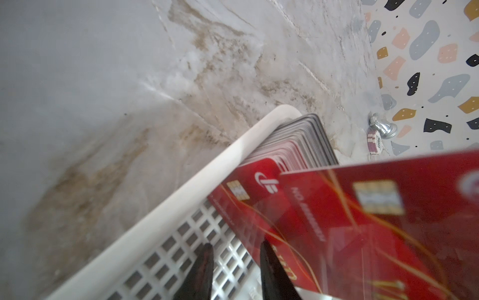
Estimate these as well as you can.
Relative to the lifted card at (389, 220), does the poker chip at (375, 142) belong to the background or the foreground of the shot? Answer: the background
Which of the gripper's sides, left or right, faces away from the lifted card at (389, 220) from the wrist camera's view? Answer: left
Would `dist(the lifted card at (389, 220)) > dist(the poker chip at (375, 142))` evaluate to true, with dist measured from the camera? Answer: no
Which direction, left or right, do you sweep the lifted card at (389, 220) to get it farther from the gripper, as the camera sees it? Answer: right
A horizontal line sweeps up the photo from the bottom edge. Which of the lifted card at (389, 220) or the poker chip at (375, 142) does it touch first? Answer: the lifted card
